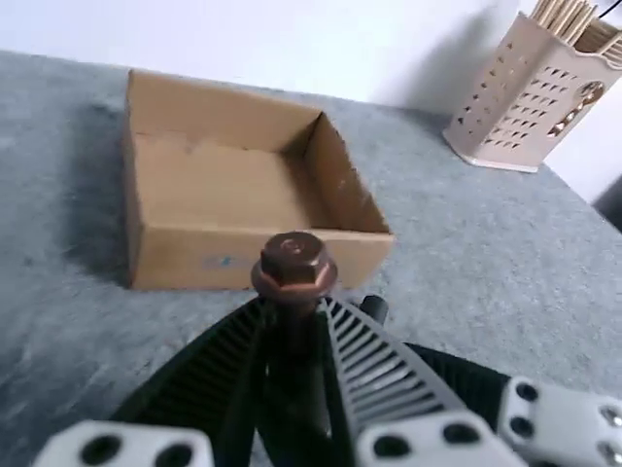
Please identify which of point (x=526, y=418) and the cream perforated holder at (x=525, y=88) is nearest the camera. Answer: point (x=526, y=418)
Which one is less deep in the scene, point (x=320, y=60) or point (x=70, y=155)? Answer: point (x=70, y=155)
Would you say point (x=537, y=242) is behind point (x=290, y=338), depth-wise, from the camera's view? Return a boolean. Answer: true
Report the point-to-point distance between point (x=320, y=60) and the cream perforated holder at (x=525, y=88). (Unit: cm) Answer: about 22.1 centimetres
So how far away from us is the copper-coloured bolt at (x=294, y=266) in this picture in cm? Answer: about 9.9 centimetres
